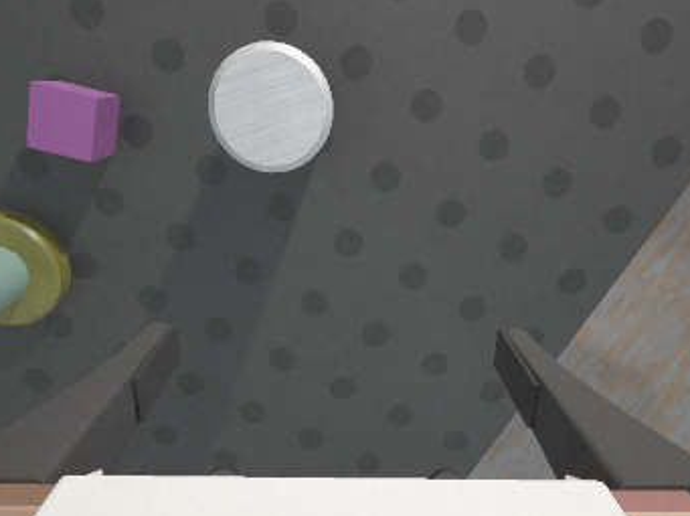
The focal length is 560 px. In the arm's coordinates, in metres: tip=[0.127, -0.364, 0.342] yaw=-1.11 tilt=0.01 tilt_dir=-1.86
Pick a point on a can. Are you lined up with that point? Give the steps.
Can: at (272, 106)
Where the gripper would land: (338, 180)
Offset right in the image: about -0.035 m
Offset up in the image: about 0.058 m
Image right, in the arm's axes = (cos(yaw), sin(yaw)) = (cos(-1.11), sin(-1.11)) = (0.445, -0.896)
Image up, in the arm's axes = (-sin(yaw), cos(yaw)) = (0.896, 0.445)
Move = offset right * image right + offset up * image up = -0.035 * (0.445, -0.896) + 0.058 * (0.896, 0.445) = (0.036, 0.057) m
Target = tip + move = (0.127, -0.364) + (0.036, 0.057) = (0.163, -0.307) m
Distance to move = sqrt(0.036^2 + 0.057^2) = 0.067 m
Lined up (within 0.02 m)? 0.067 >= 0.02, so no
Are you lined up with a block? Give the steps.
Block: at (71, 120)
Where the gripper would land: (338, 180)
Offset right in the image: about -0.176 m
Offset up in the image: about 0.042 m
Image right, in the arm's axes = (cos(yaw), sin(yaw)) = (cos(-1.11), sin(-1.11)) = (0.445, -0.896)
Image up, in the arm's axes = (-sin(yaw), cos(yaw)) = (0.896, 0.445)
Move = offset right * image right + offset up * image up = -0.176 * (0.445, -0.896) + 0.042 * (0.896, 0.445) = (-0.041, 0.176) m
Target = tip + move = (0.127, -0.364) + (-0.041, 0.176) = (0.086, -0.188) m
Distance to move = sqrt((-0.041)^2 + 0.176^2) = 0.181 m
Lined up (within 0.02 m)? 0.181 >= 0.02, so no
